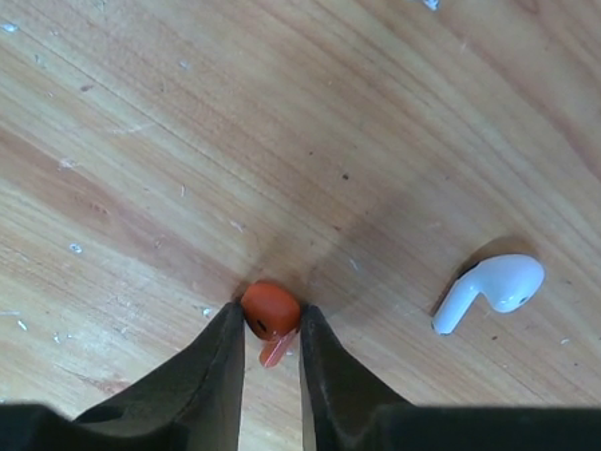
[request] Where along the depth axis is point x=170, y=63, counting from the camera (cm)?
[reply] 10.9 centimeters
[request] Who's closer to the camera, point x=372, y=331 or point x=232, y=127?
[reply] point x=232, y=127
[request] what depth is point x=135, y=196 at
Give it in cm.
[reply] 12.8 centimeters
